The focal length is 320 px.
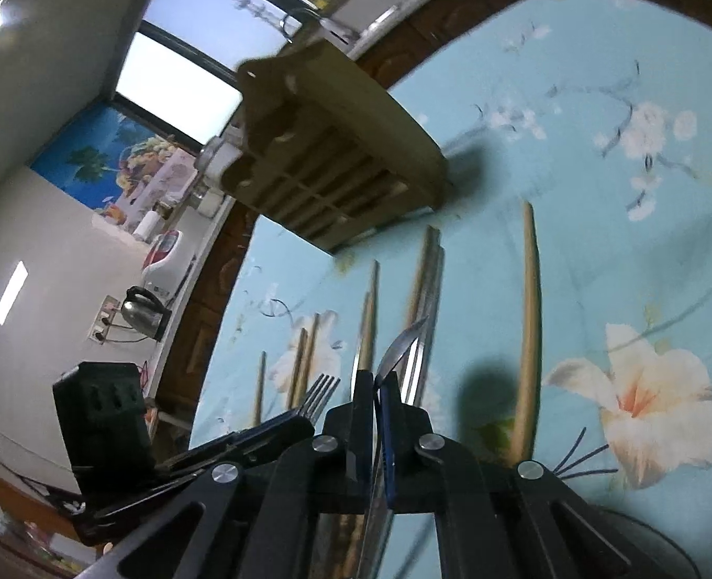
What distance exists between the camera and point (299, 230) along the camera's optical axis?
303 mm

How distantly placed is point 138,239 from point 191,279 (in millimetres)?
759

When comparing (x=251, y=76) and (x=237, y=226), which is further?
(x=237, y=226)

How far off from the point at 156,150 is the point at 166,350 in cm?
174.8

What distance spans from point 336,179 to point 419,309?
0.369 feet

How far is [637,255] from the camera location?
97 mm

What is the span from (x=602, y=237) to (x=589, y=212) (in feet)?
0.06

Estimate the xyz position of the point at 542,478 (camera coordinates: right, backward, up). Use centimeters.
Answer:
(4.6, -6.0, -4.7)

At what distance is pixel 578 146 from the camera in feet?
0.47

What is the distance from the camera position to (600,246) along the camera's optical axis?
0.375ft

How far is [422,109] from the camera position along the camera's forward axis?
33.0cm

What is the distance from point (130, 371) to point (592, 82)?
396mm

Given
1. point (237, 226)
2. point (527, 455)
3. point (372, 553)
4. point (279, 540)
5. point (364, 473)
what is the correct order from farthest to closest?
point (237, 226), point (372, 553), point (527, 455), point (364, 473), point (279, 540)

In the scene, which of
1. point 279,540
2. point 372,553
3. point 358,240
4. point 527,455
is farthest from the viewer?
point 358,240

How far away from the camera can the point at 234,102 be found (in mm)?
1824

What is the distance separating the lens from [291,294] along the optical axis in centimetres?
36.1

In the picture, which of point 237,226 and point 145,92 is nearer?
point 237,226

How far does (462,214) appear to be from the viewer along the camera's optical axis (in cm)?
20.0

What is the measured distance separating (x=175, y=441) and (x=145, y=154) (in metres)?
1.94

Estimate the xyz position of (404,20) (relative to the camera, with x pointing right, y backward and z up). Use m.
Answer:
(0.153, -0.822, 0.936)

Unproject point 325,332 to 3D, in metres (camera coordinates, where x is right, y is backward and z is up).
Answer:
(-0.025, -0.264, -0.036)

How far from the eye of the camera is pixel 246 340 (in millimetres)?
413

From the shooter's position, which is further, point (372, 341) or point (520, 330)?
point (372, 341)
